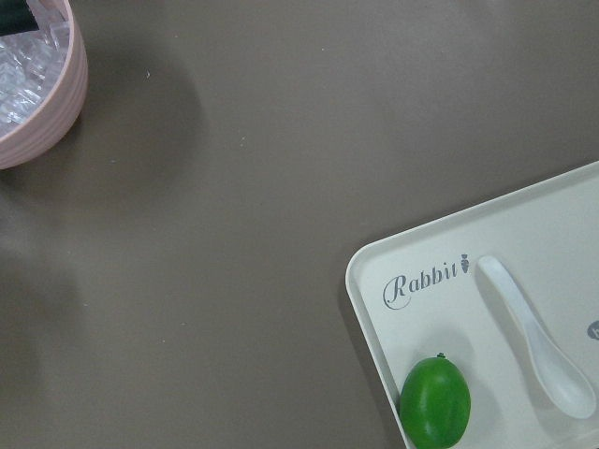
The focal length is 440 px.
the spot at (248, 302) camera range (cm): 39.0
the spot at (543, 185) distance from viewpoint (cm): 40.8
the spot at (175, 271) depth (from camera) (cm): 39.6
